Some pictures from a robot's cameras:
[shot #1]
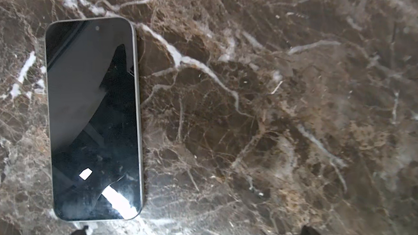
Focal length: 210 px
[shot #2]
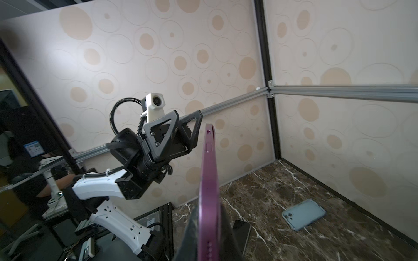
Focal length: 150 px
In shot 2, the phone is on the right.
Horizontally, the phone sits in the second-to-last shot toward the left.
